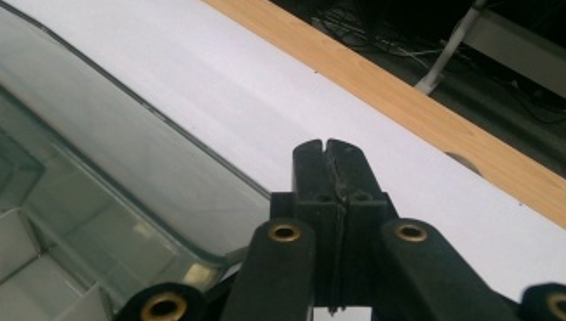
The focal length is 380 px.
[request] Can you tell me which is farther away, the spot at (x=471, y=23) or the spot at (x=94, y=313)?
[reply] the spot at (x=471, y=23)
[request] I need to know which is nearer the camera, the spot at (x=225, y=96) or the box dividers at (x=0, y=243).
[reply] the box dividers at (x=0, y=243)
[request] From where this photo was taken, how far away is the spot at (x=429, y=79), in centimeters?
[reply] around 157.0 cm
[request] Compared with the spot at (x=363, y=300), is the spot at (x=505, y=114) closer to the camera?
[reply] no
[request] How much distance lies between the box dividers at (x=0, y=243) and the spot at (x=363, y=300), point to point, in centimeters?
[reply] around 15.5 cm
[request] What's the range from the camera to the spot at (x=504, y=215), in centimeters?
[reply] around 28.1 cm
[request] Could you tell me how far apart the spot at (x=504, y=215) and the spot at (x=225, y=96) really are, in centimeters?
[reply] around 22.9 cm
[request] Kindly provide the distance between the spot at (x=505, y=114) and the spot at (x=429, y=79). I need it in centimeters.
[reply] around 40.6 cm
